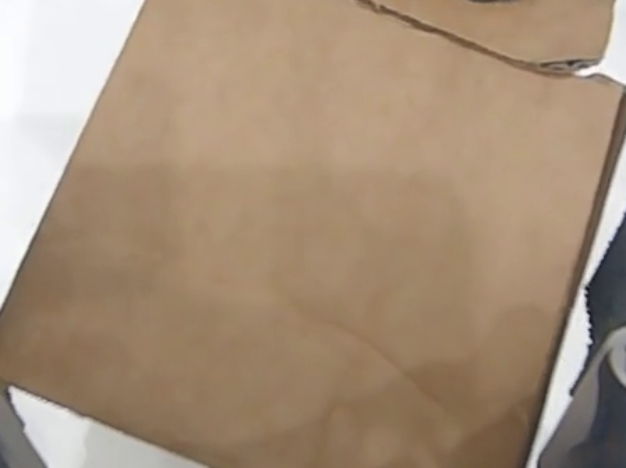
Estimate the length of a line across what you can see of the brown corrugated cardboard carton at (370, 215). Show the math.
Real size ≈ 7.9 cm
Endpoints: (93, 109), (575, 294)
Apparent size = √((575 - 93)² + (294 - 109)²) = 516 px
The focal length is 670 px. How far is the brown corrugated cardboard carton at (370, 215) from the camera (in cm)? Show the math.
Depth = focal length × real size / apparent size = 670 × 7.9 / 516 = 10.3 cm
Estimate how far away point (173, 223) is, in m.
0.099
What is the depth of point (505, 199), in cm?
10.4
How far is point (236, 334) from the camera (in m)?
0.094
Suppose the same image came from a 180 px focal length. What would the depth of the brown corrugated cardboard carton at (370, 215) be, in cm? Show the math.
Depth = focal length × real size / apparent size = 180 × 7.9 / 516 = 2.8 cm
